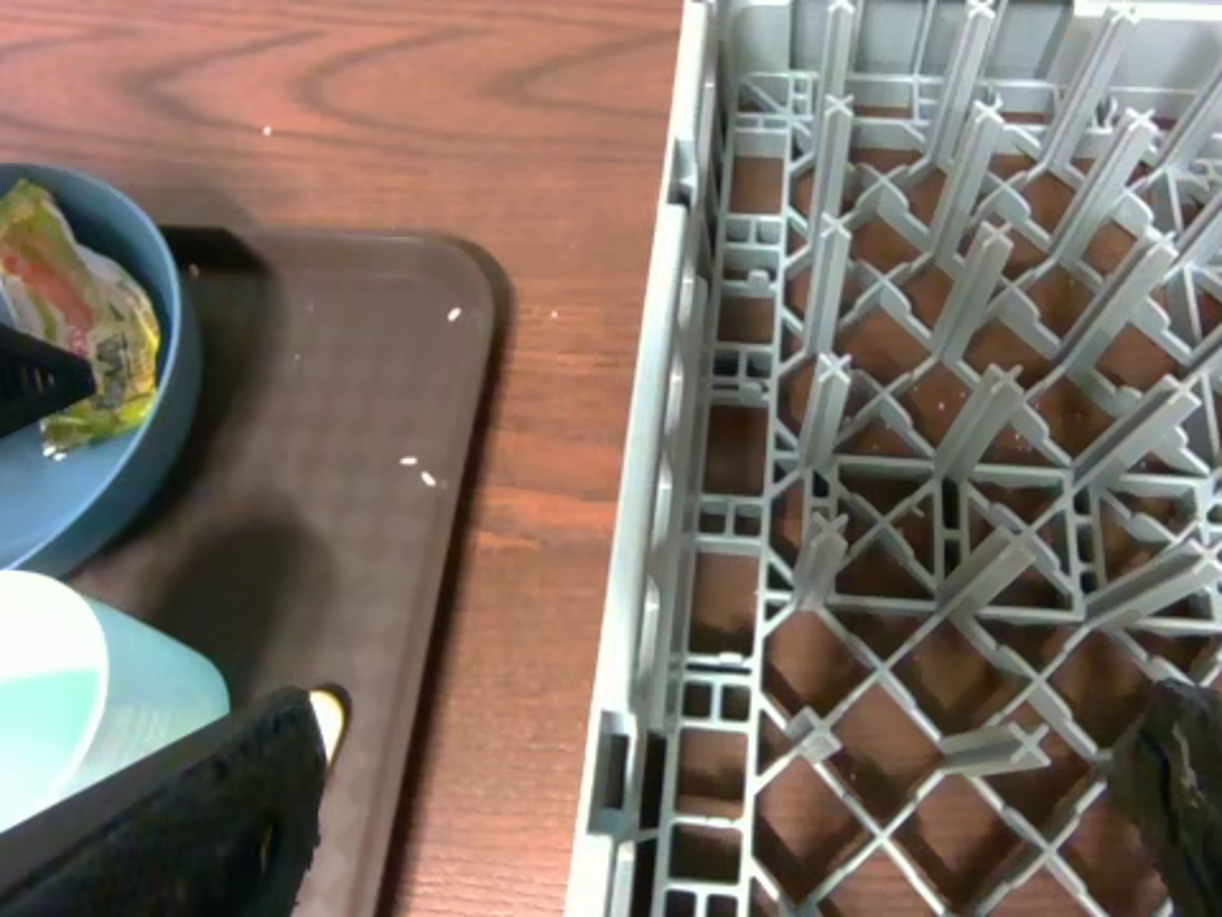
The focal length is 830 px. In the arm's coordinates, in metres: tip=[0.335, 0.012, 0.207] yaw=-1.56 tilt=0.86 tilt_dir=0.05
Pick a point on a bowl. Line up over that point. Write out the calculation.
Bowl: pixel (16, 510)
Going straight down, the gripper lands at: (737, 809)
Gap right in the picture ~ -0.296 m
Gap up in the picture ~ 0.109 m
Picture right, in the arm's axes = (cos(yaw), sin(yaw)) = (cos(-1.56), sin(-1.56)) = (0.011, -1.000)
Picture up, in the arm's axes = (-sin(yaw), cos(yaw)) = (1.000, 0.011)
Move = gap right * picture right + gap up * picture up = -0.296 * (0.011, -1.000) + 0.109 * (1.000, 0.011) = (0.106, 0.297) m
New position = tip + move = (0.335, 0.012) + (0.106, 0.297) = (0.441, 0.309) m
Length of the move = sqrt(0.106**2 + 0.297**2) = 0.315 m
Lined up before moving (within 0.02 m)? 0.315 >= 0.02, so no
